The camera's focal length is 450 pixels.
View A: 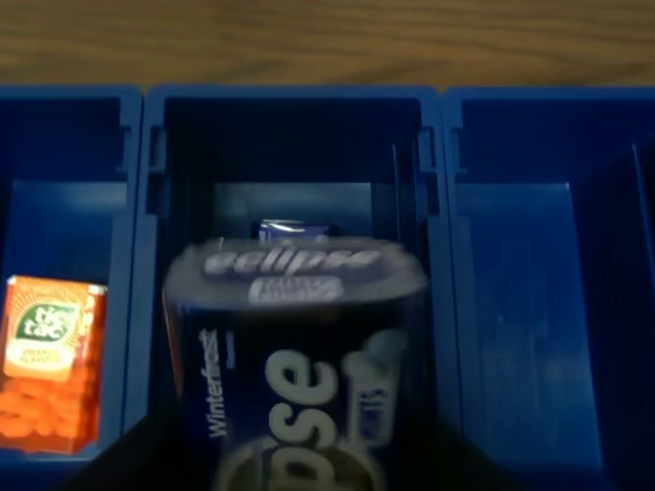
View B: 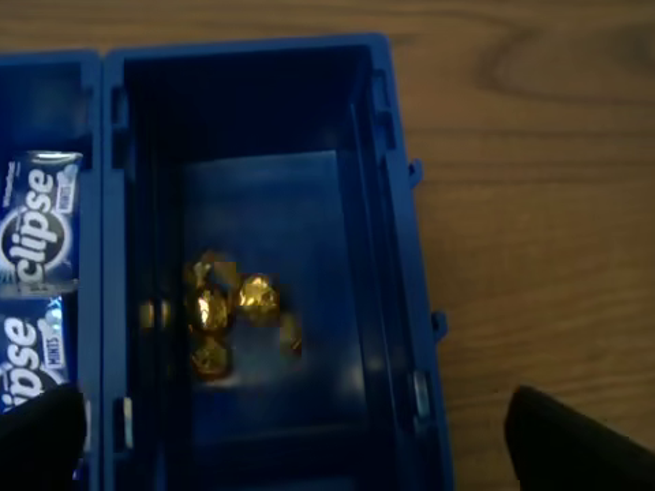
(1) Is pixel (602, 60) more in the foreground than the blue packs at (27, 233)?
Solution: no
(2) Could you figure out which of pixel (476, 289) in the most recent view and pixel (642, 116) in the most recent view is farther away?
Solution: pixel (642, 116) in the most recent view
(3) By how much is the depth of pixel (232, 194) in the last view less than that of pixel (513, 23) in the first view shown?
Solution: 36 millimetres
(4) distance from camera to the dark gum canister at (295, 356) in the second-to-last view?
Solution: 64 millimetres
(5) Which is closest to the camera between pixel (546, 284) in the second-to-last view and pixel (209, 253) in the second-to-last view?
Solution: pixel (209, 253) in the second-to-last view
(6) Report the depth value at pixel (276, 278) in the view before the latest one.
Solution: 67 millimetres
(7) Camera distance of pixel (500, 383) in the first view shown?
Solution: 213 millimetres
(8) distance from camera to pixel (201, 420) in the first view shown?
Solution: 66 millimetres
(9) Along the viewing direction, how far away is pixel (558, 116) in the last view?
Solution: 261 millimetres
